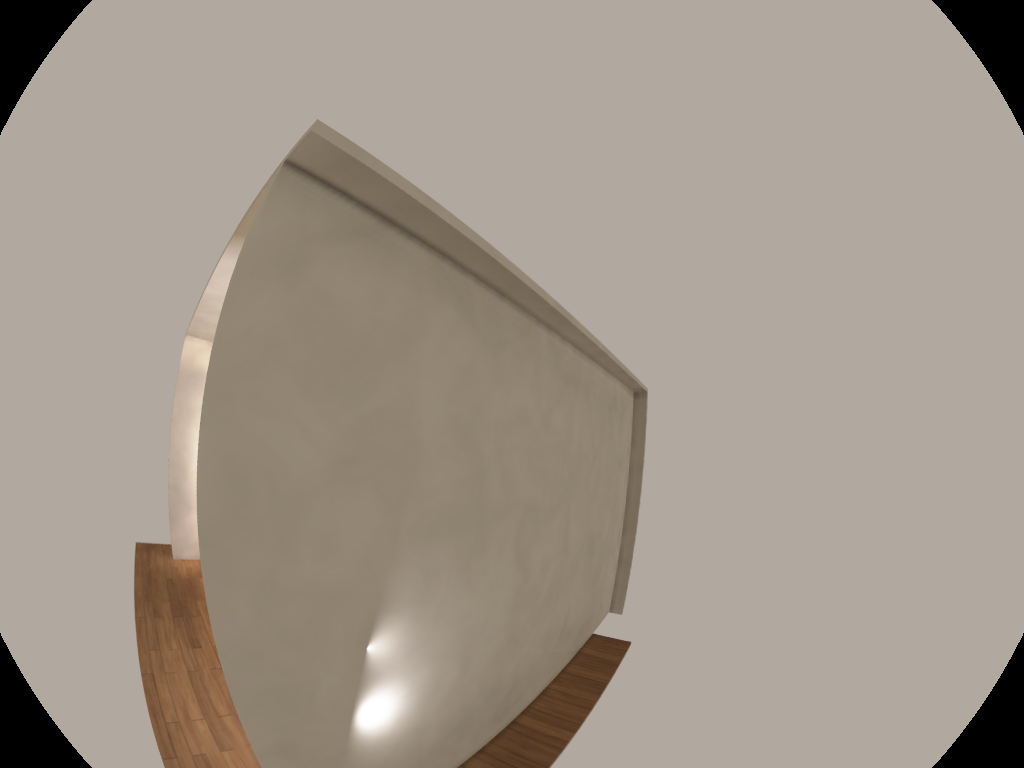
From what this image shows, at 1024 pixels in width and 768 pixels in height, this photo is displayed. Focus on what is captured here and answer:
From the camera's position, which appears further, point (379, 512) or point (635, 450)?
point (635, 450)

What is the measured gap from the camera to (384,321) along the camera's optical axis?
110.9cm

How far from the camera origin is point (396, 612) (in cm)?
107.3

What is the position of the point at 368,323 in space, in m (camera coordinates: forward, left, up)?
(1.053, 0.473, 0.199)

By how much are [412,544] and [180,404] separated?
4.233 metres

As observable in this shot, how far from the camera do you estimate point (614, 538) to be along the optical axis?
143.25 inches

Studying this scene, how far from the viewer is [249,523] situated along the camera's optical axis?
0.679 metres

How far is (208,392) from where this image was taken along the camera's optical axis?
0.615m

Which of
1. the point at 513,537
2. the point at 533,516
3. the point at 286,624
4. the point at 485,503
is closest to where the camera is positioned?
the point at 286,624

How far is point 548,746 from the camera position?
1.448m

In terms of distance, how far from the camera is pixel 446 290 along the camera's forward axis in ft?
4.497

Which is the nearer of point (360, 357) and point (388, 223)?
point (360, 357)

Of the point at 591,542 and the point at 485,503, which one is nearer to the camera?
the point at 485,503

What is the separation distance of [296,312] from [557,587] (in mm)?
2495

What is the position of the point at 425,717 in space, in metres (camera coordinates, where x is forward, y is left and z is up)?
(1.087, 0.429, -1.652)

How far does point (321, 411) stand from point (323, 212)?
0.622 m

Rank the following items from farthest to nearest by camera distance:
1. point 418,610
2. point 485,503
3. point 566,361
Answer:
1. point 566,361
2. point 485,503
3. point 418,610

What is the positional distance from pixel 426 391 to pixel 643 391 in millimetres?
3482

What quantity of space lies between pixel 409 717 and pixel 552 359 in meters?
2.216

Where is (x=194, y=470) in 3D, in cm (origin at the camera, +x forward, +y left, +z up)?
(301.9, 415.0, -113.0)

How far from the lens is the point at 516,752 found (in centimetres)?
138.3

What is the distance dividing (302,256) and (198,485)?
0.700 meters

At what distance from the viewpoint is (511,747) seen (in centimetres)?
143.4
